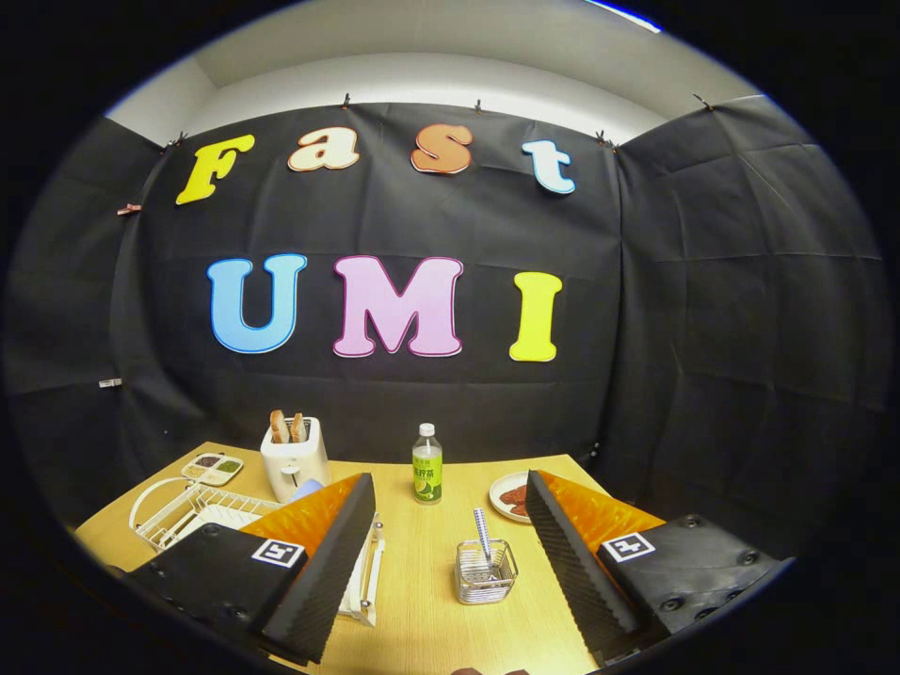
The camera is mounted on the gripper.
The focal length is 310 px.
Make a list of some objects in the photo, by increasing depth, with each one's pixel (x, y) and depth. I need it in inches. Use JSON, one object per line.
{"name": "white toaster", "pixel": [288, 466], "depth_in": 19.1}
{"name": "bread slice", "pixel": [279, 429], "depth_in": 21.8}
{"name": "green plastic bottle", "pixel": [426, 452], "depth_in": 21.9}
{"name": "blue letter U", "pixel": [228, 277], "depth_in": 27.7}
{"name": "purple letter M", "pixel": [427, 298], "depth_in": 32.4}
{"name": "yellow letter I", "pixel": [538, 290], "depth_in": 35.0}

